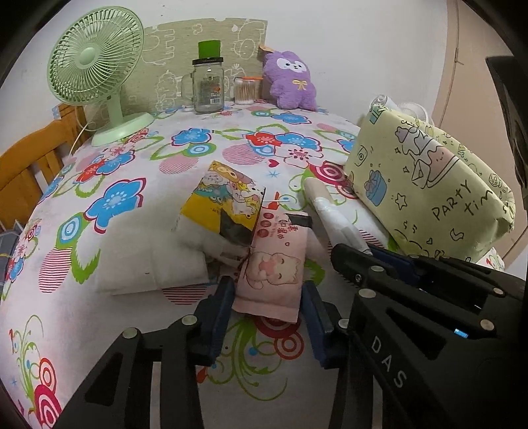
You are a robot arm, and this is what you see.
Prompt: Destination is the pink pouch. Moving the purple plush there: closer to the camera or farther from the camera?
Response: Closer.

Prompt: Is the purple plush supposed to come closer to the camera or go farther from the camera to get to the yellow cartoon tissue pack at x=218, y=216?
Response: Closer.

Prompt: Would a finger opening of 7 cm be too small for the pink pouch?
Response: No.

